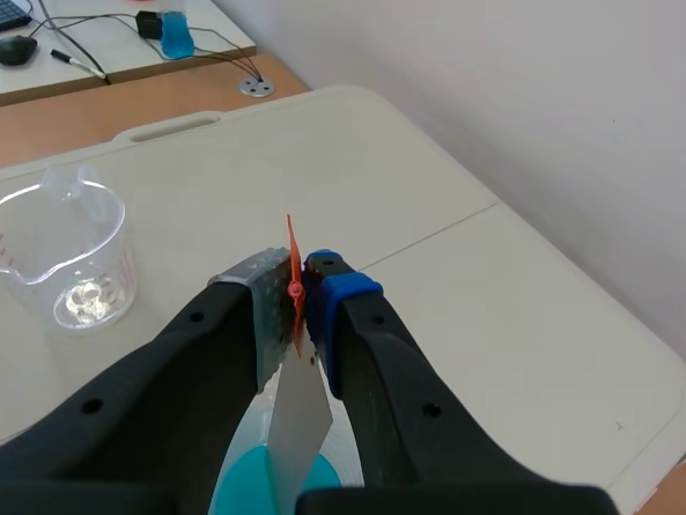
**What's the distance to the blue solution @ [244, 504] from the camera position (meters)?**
around 0.277 metres

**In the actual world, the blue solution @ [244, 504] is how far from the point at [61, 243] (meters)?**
around 0.245 metres

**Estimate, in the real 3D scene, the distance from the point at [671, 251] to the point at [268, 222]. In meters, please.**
around 0.459 metres

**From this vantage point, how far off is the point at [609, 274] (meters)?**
around 0.591 metres

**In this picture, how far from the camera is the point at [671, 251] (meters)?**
around 0.516 metres

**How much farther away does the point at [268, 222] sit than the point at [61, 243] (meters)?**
around 0.090 metres

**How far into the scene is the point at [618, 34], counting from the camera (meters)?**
around 0.476 metres

